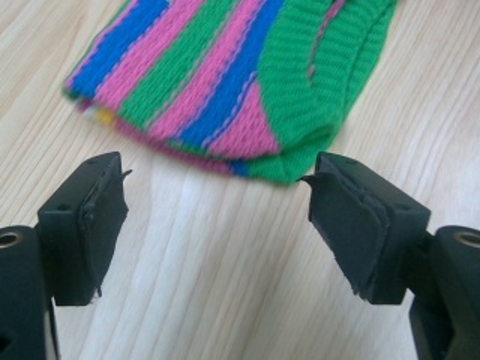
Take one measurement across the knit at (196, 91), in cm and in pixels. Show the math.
Physical span: about 15.3 cm
Endpoints: (66, 91), (360, 91)
Span in the image = 360 - 66 = 294 px
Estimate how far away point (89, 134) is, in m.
0.18
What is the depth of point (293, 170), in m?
0.14
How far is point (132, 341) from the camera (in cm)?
13.5
